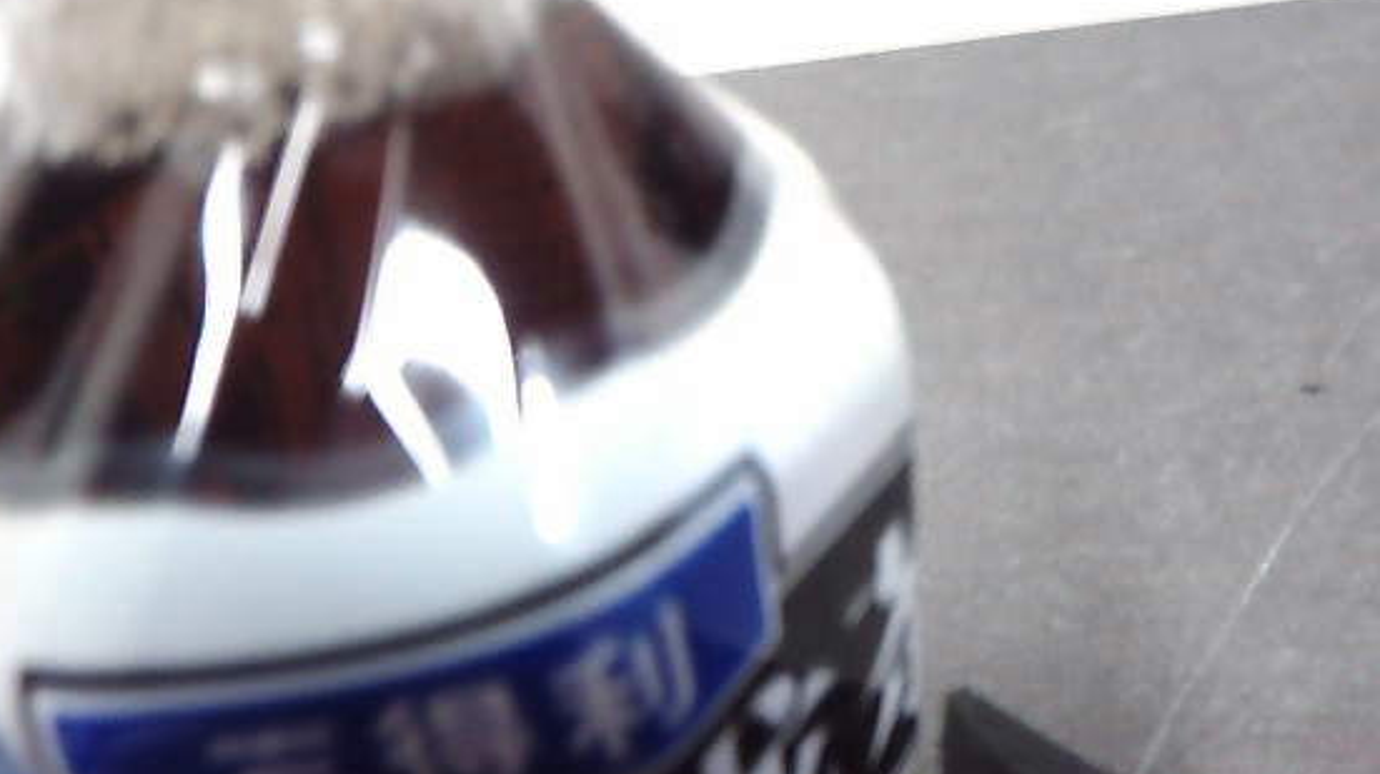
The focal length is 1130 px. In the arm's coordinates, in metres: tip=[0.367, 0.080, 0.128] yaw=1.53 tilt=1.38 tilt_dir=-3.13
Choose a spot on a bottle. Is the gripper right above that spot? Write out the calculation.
Bottle: pixel (386, 477)
Going straight down, the gripper lands at: (607, 731)
Error right in the image ≈ 0.005 m (measured in the arm's xy plane; from this camera angle, the point appears left of the landing spot)
Error up in the image ≈ -0.047 m (measured in the arm's xy plane; from this camera angle, the point appears above the landing spot)
Image right, in the arm's axes = (cos(yaw), sin(yaw)) = (cos(1.53), sin(1.53)) = (0.041, 0.999)
Image up, in the arm's axes = (-sin(yaw), cos(yaw)) = (-0.999, 0.041)
Move = error right * image right + error up * image up = 0.005 * (0.041, 0.999) + (-0.047) * (-0.999, 0.041) = (0.047, 0.003) m
New position = tip + move = (0.367, 0.080) + (0.047, 0.003) = (0.414, 0.083) m
Distance to move = sqrt(0.047^2 + 0.003^2) = 0.047 m
Lined up (within 0.02 m)? 0.047 >= 0.02, so no
